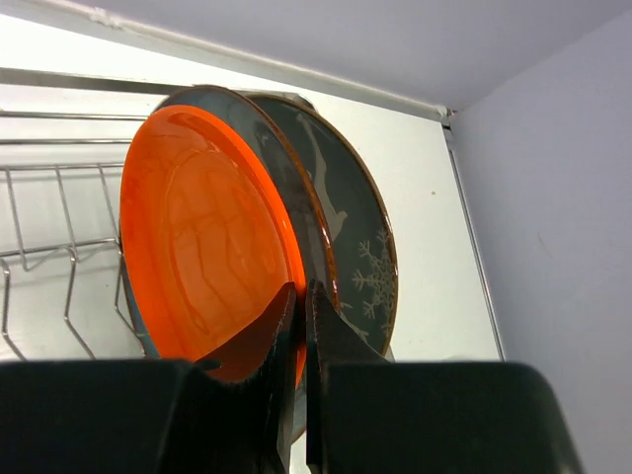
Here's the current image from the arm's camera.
Measured from the camera, the spot at (338, 32) is 46.7 cm away.
The spot at (387, 299) lies at roughly 19.7 cm from the camera.
In this image, the depth of the spot at (208, 146) is roughly 17.9 cm.
Of the spot at (112, 185) and the spot at (526, 244), the lower depth value goes to the spot at (112, 185).
Of the spot at (154, 148) and the spot at (78, 131), the more distant from the viewpoint is the spot at (78, 131).
The straight-line distance between the spot at (387, 299) and the spot at (208, 146) is 11.3 cm.
